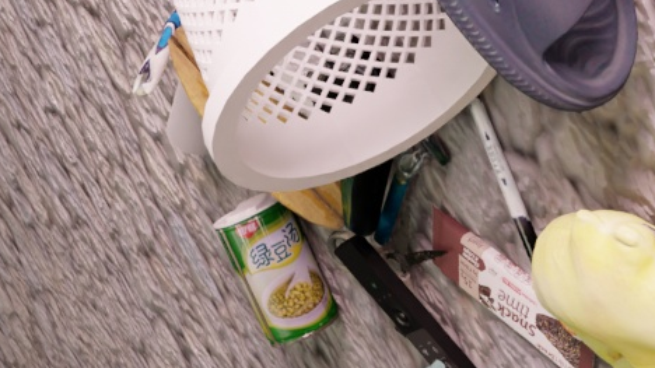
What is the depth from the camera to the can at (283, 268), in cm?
109.4
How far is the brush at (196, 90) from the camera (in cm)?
96.6
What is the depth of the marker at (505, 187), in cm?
81.8
